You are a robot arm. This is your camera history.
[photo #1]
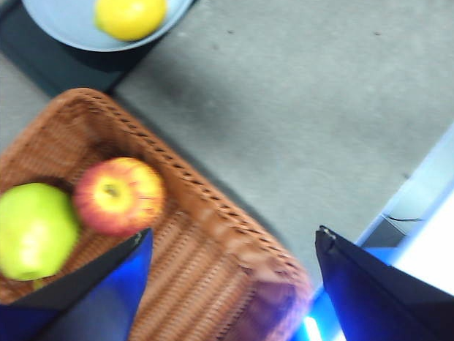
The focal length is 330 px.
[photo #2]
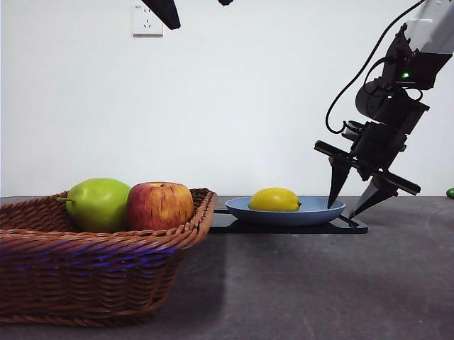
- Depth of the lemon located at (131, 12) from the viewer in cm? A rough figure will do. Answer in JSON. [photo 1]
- {"value_cm": 34}
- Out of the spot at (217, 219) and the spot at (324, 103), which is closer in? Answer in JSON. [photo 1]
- {"value": "spot at (217, 219)"}
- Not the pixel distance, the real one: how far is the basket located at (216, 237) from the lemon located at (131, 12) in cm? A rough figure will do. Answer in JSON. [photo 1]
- {"value_cm": 24}
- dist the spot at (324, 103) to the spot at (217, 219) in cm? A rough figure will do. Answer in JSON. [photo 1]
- {"value_cm": 18}
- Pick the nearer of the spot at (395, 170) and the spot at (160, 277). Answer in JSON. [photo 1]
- {"value": "spot at (160, 277)"}
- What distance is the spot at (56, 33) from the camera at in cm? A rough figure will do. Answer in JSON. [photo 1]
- {"value_cm": 37}
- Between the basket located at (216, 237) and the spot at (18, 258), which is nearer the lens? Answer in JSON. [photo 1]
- {"value": "spot at (18, 258)"}
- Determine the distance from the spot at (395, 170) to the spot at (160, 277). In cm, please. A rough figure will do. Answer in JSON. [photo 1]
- {"value_cm": 33}
